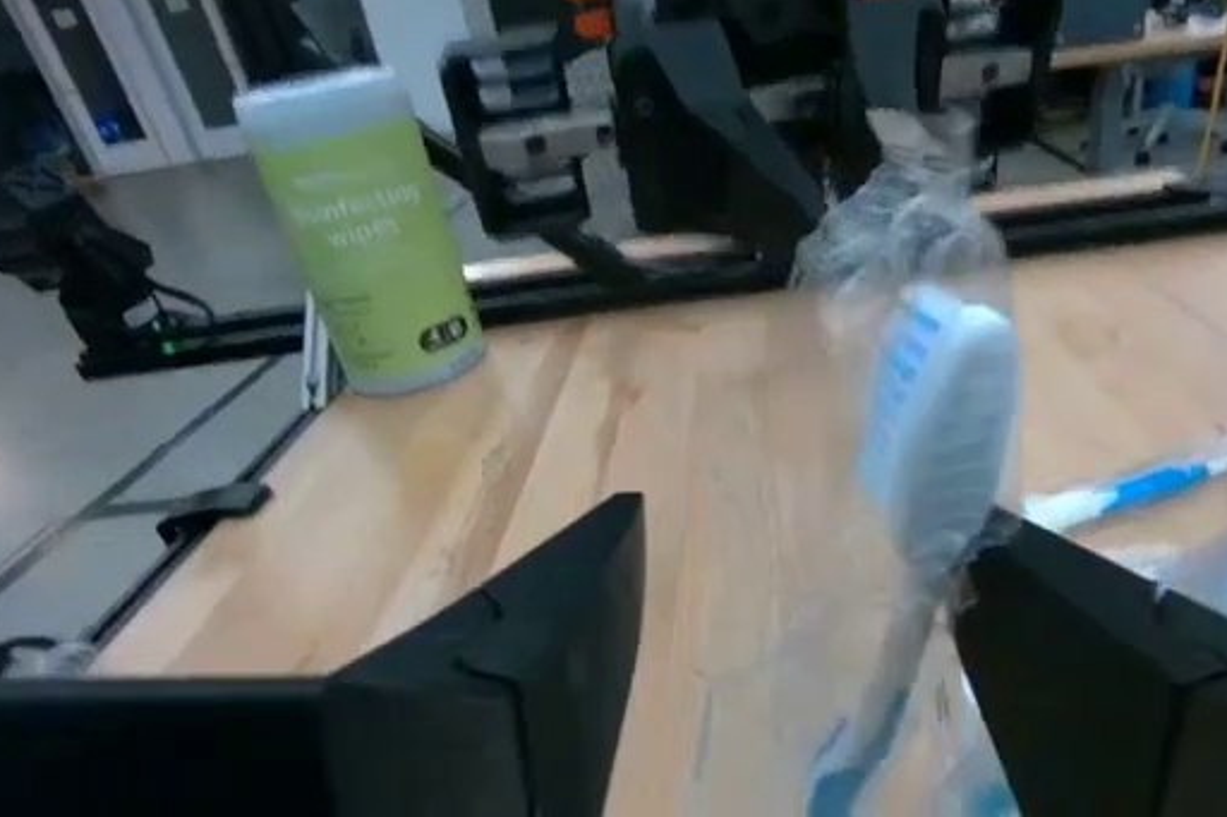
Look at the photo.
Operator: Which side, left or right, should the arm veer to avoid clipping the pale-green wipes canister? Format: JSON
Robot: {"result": "right"}
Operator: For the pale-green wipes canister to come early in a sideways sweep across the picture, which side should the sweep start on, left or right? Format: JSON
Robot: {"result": "left"}
